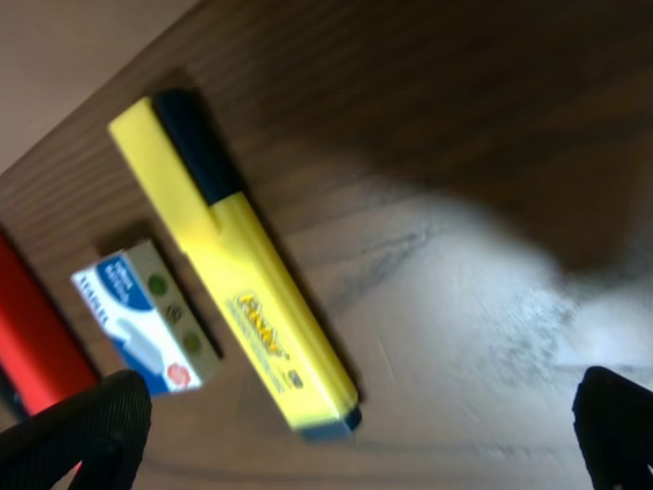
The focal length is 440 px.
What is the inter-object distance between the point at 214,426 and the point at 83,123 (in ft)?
0.401

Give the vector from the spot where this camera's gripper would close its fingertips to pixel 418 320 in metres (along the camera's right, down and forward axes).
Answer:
(0.021, -0.012, 0.036)

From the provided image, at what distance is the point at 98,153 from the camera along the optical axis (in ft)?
0.493

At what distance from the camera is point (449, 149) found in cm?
10.9

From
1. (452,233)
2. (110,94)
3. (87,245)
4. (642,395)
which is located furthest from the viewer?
(87,245)

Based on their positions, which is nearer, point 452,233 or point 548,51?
point 548,51

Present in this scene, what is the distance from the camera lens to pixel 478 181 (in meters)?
0.110

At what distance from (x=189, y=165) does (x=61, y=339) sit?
0.356 feet

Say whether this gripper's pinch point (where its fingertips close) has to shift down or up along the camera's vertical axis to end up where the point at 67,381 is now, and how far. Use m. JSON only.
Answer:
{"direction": "down", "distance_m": 0.020}

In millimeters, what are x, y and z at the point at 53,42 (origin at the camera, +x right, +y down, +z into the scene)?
(-83, -62, 140)

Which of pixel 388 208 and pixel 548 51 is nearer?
pixel 548 51

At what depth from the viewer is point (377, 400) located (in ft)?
0.482

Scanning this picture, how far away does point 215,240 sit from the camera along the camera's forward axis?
0.128m

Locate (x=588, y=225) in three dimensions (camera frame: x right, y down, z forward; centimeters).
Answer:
(6.5, -0.5, 10.4)

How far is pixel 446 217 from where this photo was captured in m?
0.116

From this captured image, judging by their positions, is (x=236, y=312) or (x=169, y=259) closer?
(x=236, y=312)

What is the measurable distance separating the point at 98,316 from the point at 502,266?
0.135 metres

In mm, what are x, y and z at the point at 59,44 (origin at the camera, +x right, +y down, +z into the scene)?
(-81, -61, 140)

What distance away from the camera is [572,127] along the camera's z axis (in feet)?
0.320

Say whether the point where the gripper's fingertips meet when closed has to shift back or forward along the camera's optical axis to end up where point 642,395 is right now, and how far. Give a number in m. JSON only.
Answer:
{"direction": "back", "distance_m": 0.020}

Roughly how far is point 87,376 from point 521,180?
0.596 feet

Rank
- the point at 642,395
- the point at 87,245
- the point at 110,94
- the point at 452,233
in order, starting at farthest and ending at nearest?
the point at 87,245 → the point at 110,94 → the point at 452,233 → the point at 642,395

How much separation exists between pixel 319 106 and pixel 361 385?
0.090m

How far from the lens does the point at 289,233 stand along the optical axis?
13.5cm

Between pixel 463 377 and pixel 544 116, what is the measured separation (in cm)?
7.9

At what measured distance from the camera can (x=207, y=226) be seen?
127 millimetres

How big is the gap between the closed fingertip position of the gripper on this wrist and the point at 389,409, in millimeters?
58
